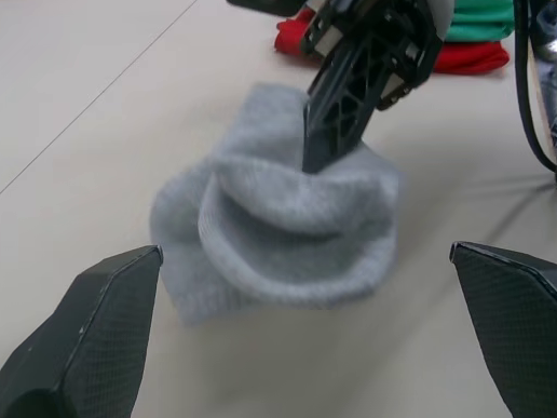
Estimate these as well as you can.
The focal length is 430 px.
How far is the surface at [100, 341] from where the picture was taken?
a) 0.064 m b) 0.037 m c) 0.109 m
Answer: a) 0.064 m
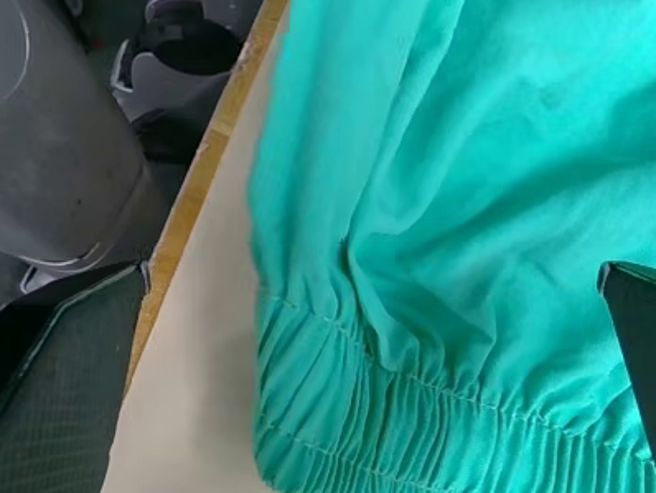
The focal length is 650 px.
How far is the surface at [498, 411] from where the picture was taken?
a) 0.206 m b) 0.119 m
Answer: b) 0.119 m
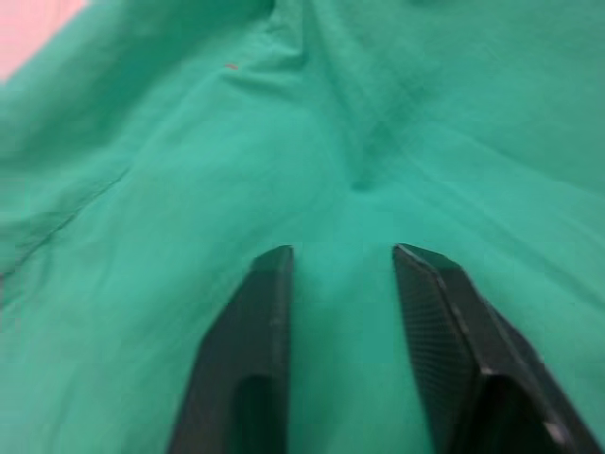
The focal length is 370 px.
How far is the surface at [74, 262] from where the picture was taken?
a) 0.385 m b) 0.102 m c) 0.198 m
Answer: b) 0.102 m
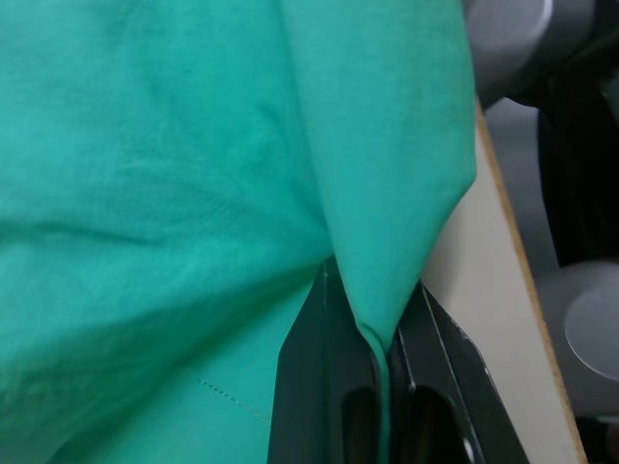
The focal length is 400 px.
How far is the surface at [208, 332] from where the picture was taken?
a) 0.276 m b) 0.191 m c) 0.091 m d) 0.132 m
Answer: c) 0.091 m
